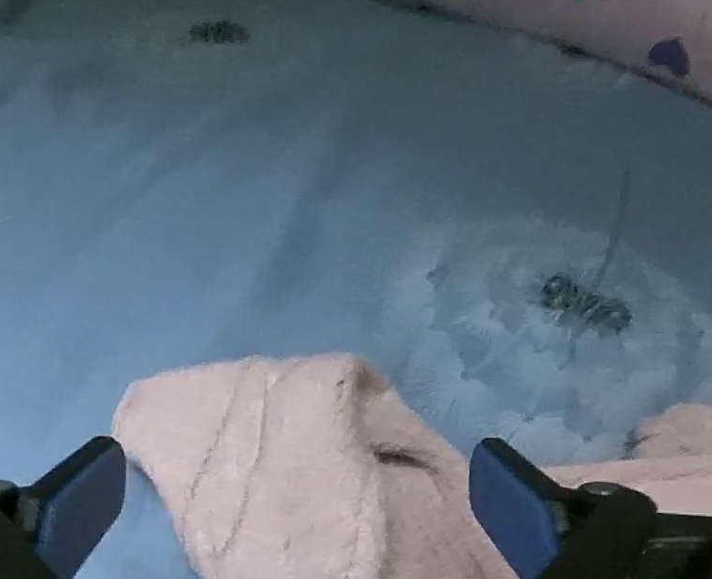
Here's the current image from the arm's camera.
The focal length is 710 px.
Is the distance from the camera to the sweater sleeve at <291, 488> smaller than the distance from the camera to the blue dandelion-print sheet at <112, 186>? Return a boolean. True
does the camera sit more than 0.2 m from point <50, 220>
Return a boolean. True
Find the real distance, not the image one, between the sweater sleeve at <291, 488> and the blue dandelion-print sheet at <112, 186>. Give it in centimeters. Roughly 23.4 cm.
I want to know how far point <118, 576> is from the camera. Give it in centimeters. Roughly 20.0 cm.
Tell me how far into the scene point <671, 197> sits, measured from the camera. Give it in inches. Roughly 18.2 in.
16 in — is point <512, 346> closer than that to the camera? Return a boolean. True
